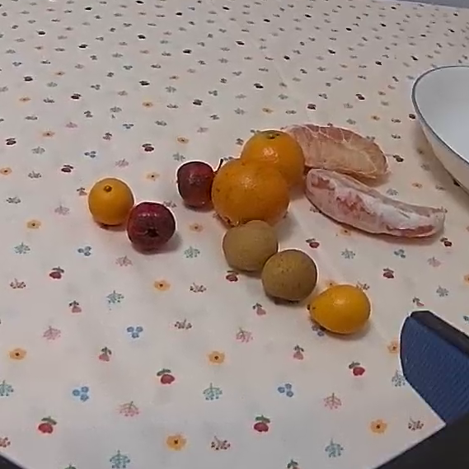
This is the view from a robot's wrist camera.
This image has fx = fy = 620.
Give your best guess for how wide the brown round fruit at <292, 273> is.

The brown round fruit at <292, 273> has a width of 27 millimeters.

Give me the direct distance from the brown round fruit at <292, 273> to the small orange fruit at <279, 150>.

The 3D distance between the brown round fruit at <292, 273> and the small orange fruit at <279, 150> comes to 90 millimeters.

